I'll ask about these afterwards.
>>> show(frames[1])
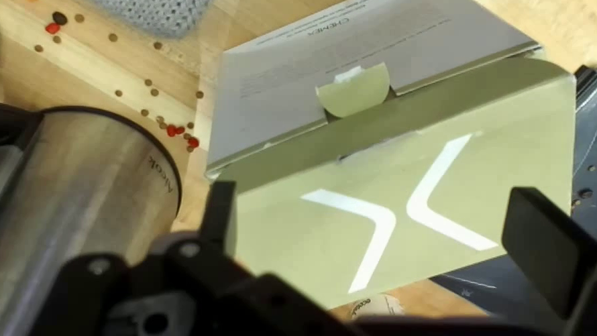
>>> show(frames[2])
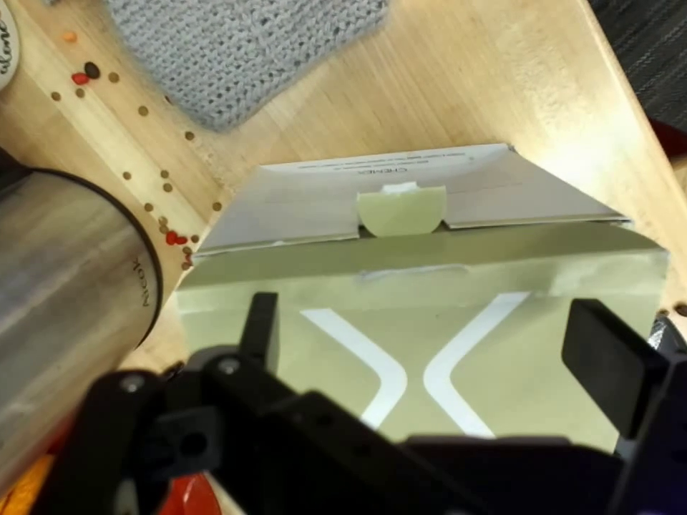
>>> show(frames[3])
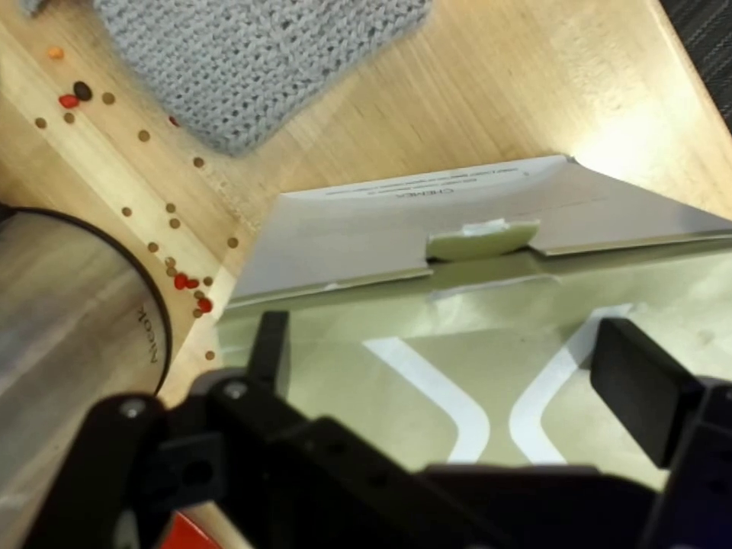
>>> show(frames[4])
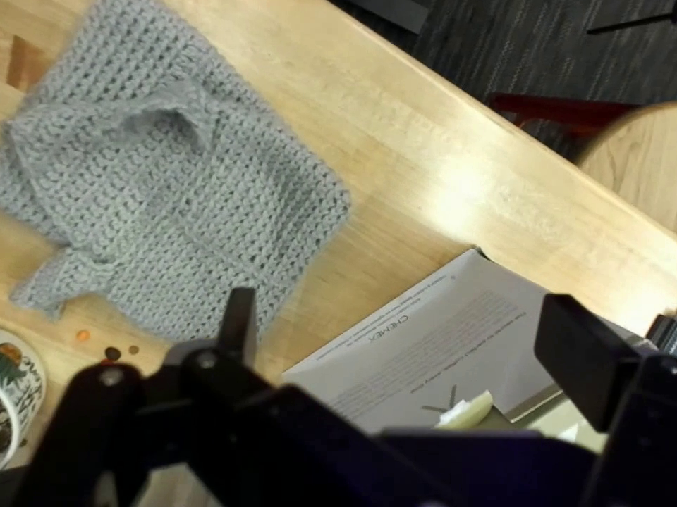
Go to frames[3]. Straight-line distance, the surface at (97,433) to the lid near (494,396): 4 inches.
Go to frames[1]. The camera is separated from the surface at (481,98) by 8 inches.
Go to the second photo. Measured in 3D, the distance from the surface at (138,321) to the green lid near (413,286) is 9 inches.
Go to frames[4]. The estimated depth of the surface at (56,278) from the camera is 11 inches.
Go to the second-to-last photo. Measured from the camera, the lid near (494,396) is 7 inches away.
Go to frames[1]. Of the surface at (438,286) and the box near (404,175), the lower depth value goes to the box near (404,175).
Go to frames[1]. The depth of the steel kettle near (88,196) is 13 inches.
